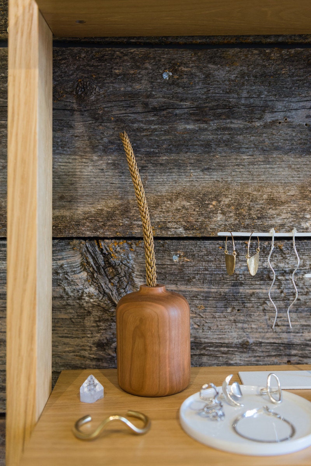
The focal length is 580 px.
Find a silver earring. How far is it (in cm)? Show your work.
Position in the image: (273, 280)
Edge pixels: (272, 228), (273, 328)
Size in pixels = sqrt((273 - 272)^2 + (328 - 228)^2) = 100 px
Actual size ≈ 10.7 cm
Distance = focal length * actual size / size in pixels = 580 * 10.7 / 100 = 62.1 cm
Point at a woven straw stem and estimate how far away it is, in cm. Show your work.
Position in the image: (142, 211)
Edge pixels: (125, 133), (154, 285)
Size in pixels = sqrt((154 - 125)^2 + (285 - 133)^2) = 155 px
Actual size ≈ 15.7 cm
Distance = focal length * actual size / size in pixels = 580 * 15.7 / 155 = 58.7 cm
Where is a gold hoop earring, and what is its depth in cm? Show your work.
Position in the image: (252, 258)
Edge pixels: (252, 233), (252, 275)
Size in pixels = 275 - 233 = 42 px
Actual size ≈ 4.5 cm
Distance = focal length * actual size / size in pixels = 580 * 4.5 / 42 = 62.1 cm
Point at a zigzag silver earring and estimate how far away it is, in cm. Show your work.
Position in the image: (292, 277)
Edge pixels: (291, 327), (296, 230)
Size in pixels = sqrt((296 - 291)^2 + (327 - 230)^2) = 97 px
Actual size ≈ 10.5 cm
Distance = focal length * actual size / size in pixels = 580 * 10.5 / 97 = 62.8 cm
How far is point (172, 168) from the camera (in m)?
0.661
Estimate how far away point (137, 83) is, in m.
0.659
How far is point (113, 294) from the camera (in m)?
0.660
